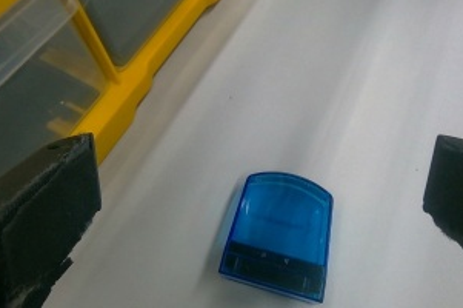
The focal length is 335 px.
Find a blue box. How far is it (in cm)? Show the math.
Position in the image: (277, 234)
Opposite edges: (230, 226), (328, 243)
Size in pixels = √((328 - 230)² + (243 - 226)²) = 99 px
Physical size ≈ 5.0 cm
Depth = focal length × physical size / size in pixels = 335 × 5.0 / 99 = 16.9 cm
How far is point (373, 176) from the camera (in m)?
0.204
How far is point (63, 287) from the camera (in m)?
0.180
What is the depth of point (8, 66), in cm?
13.1
